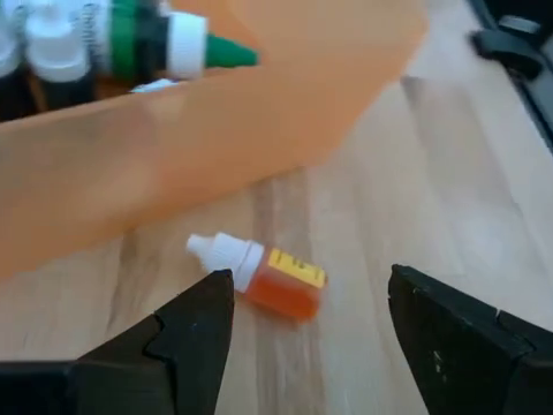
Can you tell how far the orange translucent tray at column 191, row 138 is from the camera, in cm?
11.0 cm
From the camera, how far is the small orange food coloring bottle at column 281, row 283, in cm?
12.3 cm
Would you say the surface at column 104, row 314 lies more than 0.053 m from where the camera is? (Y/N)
Y
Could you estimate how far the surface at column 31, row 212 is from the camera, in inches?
3.8 in
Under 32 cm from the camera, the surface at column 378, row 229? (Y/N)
Y
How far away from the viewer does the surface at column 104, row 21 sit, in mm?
143 mm
